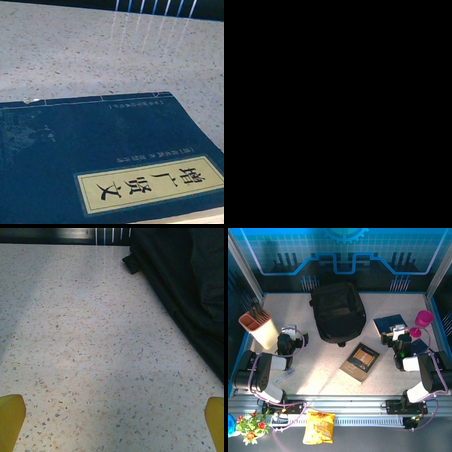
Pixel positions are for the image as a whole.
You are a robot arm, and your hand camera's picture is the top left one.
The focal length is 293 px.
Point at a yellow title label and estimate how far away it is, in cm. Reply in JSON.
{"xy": [94, 177], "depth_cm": 18.9}
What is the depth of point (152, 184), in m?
0.185
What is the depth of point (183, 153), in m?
0.207
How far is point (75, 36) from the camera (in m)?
0.346
